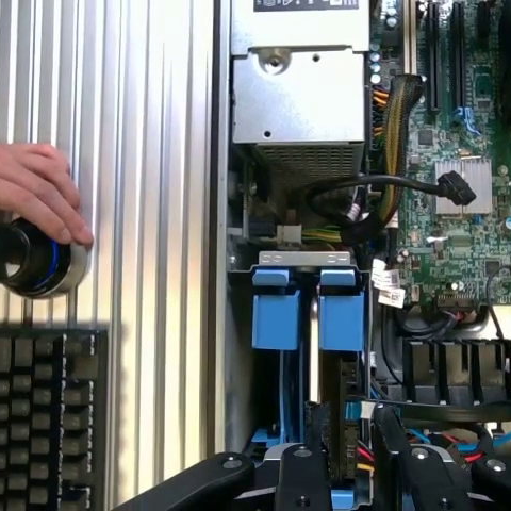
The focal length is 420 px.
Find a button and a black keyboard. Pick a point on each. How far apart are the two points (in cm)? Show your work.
Button: at (23, 345), depth ≈ 33.5 cm
Black keyboard: at (43, 377), depth ≈ 33.1 cm
Offset across the image ≈ 3.1 cm
Depth offset = 33.5 − 33.1 = 0.4 cm
Total distance = √(offset across the image² + depth offset²) = √(3.1² + 0.4²) = 3.1 cm
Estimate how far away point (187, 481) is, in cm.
8.5
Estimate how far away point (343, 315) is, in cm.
20.2
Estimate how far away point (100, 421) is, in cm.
35.3
